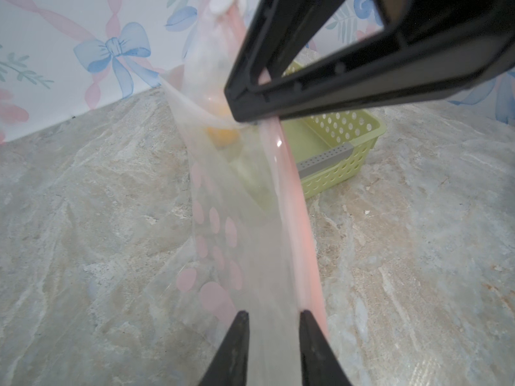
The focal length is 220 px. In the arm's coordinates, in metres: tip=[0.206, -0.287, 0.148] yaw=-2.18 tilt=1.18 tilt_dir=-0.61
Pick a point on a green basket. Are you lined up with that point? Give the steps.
Green basket: at (323, 135)
Where the gripper would land if it went straight down: (277, 358)
Error right in the picture ≈ 0.088 m
Error up in the picture ≈ 0.308 m
Picture right, in the arm's axes = (cos(yaw), sin(yaw)) = (cos(-2.18), sin(-2.18)) = (-0.572, -0.820)
Picture up, in the arm's axes = (-sin(yaw), cos(yaw)) = (0.820, -0.572)
Move = error right × picture right + error up × picture up = 0.088 × (-0.572, -0.820) + 0.308 × (0.820, -0.572) = (0.202, -0.248) m
Goal = tip + move = (0.206, -0.287) + (0.202, -0.248) = (0.408, -0.535) m
Length of the move = √(0.202² + (-0.248)²) = 0.320 m
Lined up (within 0.02 m)? 0.320 ≥ 0.02, so no
